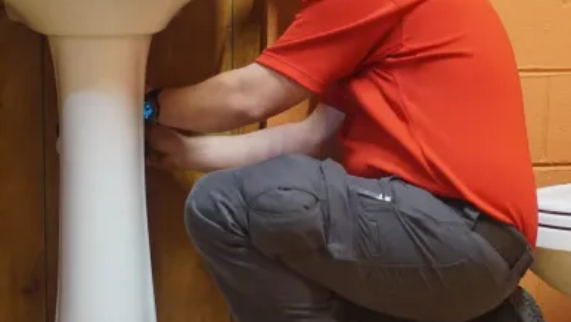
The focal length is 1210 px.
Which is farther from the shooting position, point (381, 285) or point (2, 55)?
point (2, 55)

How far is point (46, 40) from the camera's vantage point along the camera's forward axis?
7.60ft

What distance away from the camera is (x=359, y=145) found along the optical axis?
6.62ft

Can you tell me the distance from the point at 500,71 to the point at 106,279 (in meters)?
0.76

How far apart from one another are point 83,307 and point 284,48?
1.89ft

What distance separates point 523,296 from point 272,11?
0.71 metres

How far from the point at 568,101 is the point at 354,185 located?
75cm

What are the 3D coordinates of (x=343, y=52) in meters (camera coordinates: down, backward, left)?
(-0.18, -1.96, -0.09)

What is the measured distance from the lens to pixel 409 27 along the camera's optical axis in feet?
6.43

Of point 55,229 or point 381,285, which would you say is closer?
point 381,285

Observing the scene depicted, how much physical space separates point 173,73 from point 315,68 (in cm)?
47

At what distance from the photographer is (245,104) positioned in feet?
6.62

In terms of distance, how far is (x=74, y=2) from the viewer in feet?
6.37

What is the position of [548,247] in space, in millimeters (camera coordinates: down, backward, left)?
(149, -2101, -454)

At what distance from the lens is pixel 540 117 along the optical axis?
246 centimetres

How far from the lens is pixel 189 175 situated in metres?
2.37

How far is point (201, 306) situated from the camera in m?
2.43

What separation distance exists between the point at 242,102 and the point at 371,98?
0.21 metres

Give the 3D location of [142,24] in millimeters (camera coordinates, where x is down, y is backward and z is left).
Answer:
(-227, -2018, 238)

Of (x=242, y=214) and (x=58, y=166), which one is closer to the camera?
(x=242, y=214)

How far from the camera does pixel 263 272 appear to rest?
192 centimetres
